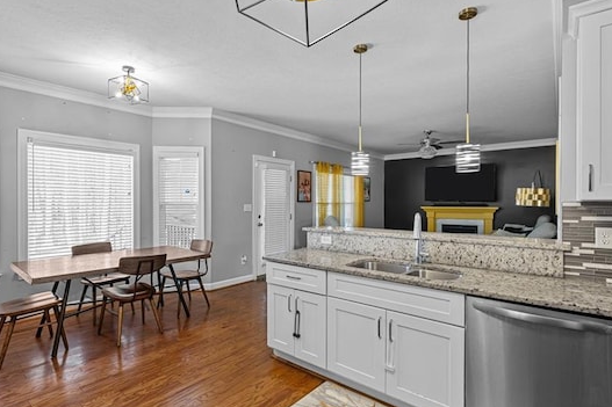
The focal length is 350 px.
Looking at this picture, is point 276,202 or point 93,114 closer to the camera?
point 93,114

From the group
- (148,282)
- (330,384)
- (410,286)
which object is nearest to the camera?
(410,286)

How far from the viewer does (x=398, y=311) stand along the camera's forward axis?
210cm

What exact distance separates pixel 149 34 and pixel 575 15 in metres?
2.72

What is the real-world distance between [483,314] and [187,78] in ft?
11.1

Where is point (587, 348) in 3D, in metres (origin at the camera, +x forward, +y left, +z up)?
(1.56, -1.21, -0.63)

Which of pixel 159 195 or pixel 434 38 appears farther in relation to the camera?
pixel 159 195

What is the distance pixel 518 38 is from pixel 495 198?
5.80 meters

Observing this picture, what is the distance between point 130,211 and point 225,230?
131 centimetres

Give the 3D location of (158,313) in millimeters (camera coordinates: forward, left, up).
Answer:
(3800, 1653, -1231)

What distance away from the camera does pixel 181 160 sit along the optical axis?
15.8 feet

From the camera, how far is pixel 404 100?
4.52 m

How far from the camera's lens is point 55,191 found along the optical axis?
3.88 meters

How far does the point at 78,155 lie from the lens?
160 inches

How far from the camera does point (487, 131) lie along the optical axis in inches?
259

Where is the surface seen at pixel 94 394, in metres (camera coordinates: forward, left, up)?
(2.27, 1.42, -1.29)

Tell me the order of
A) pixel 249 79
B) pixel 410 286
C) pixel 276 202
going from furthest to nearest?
1. pixel 276 202
2. pixel 249 79
3. pixel 410 286

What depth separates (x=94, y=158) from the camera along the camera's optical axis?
4198 millimetres

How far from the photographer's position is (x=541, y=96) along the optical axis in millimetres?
4391

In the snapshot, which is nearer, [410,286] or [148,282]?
[410,286]

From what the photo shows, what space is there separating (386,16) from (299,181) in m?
4.15

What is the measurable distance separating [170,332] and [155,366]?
2.30 ft

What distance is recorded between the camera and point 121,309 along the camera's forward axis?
298cm
